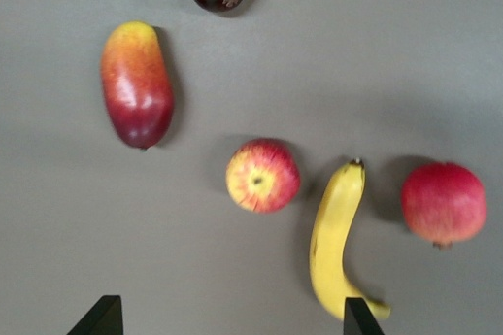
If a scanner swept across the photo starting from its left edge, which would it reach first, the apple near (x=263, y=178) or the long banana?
The apple
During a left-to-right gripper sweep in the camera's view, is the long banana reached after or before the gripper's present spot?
After
